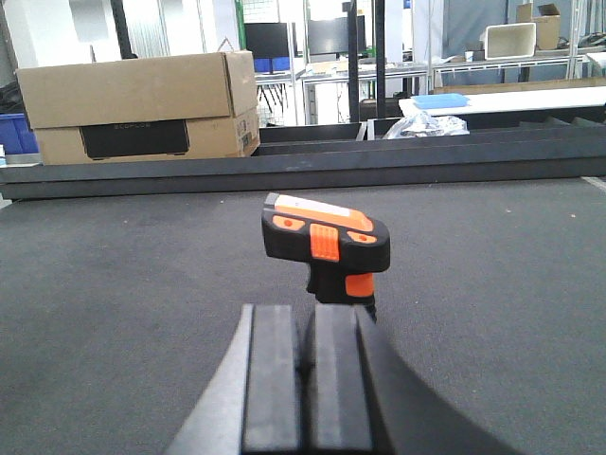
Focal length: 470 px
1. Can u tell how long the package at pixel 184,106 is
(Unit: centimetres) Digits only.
52.5
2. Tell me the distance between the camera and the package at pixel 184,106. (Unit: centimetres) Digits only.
102.7
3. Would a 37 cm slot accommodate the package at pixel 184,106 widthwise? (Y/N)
Y.
